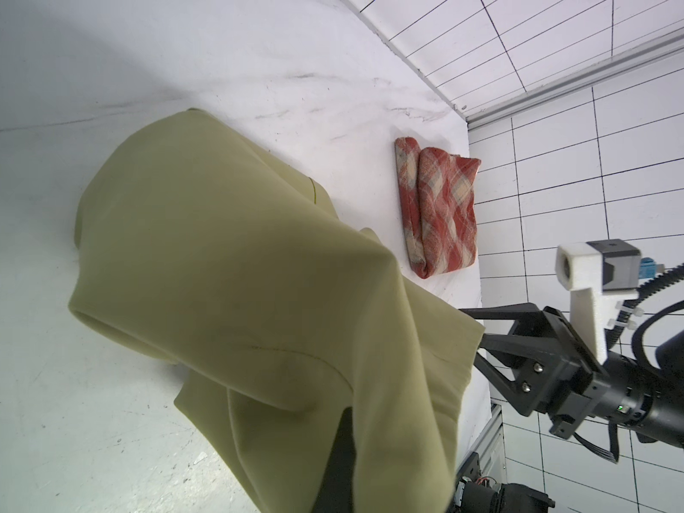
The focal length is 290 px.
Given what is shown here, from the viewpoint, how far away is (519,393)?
23.7cm

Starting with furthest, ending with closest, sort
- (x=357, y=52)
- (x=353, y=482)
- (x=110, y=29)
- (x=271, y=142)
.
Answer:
1. (x=357, y=52)
2. (x=271, y=142)
3. (x=110, y=29)
4. (x=353, y=482)

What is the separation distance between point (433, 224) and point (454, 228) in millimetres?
97

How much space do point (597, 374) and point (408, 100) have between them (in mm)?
471

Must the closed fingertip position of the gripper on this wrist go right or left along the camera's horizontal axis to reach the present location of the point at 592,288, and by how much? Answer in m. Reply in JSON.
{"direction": "right", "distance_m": 0.184}

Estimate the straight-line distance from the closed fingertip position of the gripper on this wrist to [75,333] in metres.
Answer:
0.186

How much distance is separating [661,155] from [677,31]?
0.666 feet

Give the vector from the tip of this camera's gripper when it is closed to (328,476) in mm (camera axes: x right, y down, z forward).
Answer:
(-7, -2, -27)

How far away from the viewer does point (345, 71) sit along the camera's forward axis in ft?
1.279

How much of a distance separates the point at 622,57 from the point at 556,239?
1.180 ft

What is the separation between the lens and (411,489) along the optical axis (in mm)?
64

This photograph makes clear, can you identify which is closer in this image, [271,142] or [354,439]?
[354,439]

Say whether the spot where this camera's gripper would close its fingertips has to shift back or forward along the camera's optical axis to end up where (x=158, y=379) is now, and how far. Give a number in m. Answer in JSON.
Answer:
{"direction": "forward", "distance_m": 0.114}

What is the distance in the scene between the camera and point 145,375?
0.670ft

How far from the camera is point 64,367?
0.579 ft

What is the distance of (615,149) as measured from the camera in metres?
0.592

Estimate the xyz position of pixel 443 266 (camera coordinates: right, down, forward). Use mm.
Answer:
(179, 16, 493)

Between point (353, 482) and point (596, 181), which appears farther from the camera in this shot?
point (596, 181)

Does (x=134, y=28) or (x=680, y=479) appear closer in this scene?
(x=134, y=28)

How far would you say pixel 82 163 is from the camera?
0.621 ft

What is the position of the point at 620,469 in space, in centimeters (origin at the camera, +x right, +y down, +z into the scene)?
(59.6, 42.8, 58.7)

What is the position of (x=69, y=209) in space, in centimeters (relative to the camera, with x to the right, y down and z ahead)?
(-16.6, -2.7, 18.4)

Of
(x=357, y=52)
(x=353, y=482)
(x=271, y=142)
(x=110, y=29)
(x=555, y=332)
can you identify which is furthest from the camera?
(x=357, y=52)

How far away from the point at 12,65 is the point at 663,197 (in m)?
0.908

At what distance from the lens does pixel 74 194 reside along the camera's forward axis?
18.6cm

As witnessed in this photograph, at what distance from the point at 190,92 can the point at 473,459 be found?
73.2cm

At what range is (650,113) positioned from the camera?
1.817 feet
